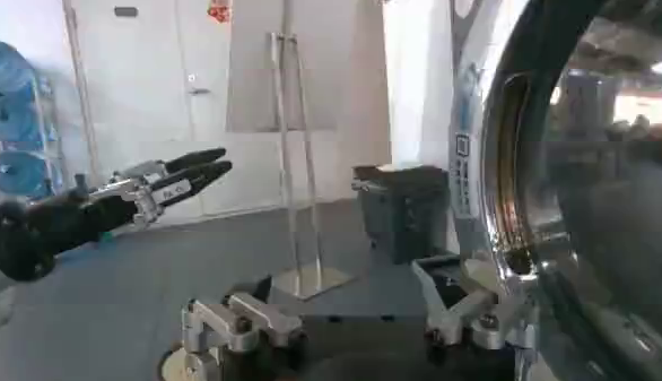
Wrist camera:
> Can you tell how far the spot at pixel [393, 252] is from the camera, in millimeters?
1767
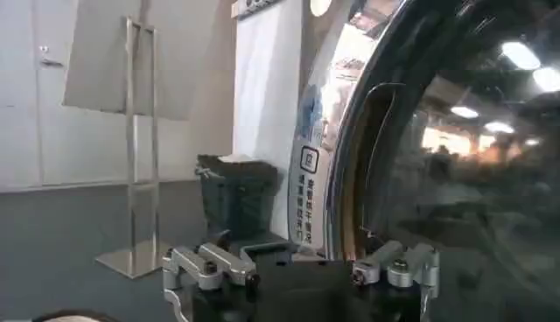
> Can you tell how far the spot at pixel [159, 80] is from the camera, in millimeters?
1287
